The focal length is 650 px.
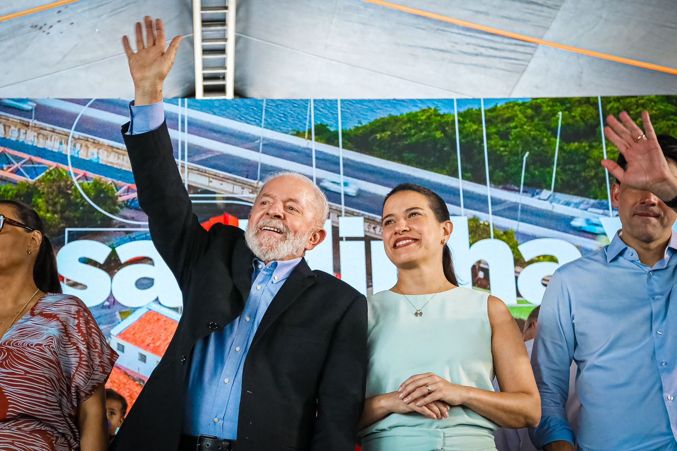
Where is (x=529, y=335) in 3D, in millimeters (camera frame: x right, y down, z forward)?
(1090, 629, 3719)

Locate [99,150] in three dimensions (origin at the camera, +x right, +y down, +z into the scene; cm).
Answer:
(-179, -56, 489)

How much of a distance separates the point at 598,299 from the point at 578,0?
10.9 ft

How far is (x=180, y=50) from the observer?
225 inches

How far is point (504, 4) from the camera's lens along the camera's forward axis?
4.96 meters

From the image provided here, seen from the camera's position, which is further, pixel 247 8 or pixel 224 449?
pixel 247 8

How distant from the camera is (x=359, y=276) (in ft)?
15.5

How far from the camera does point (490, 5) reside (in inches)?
197

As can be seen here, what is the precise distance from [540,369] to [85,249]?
3.44 m

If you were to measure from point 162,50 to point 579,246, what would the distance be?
12.2 ft

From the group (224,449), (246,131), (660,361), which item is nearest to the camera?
(224,449)

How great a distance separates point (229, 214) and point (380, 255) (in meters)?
1.16

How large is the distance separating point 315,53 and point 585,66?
2303 mm

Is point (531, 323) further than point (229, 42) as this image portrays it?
No

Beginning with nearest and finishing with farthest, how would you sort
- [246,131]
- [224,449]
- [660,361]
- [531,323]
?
1. [224,449]
2. [660,361]
3. [531,323]
4. [246,131]

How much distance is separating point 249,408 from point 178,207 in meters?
0.65

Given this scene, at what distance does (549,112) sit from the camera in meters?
5.19

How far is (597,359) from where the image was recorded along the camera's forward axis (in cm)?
221

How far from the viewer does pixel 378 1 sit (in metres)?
5.03

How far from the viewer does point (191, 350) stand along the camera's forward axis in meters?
1.91

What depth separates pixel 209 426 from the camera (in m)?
1.83

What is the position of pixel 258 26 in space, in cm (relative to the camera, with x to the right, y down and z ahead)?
(-67, -166, 543)
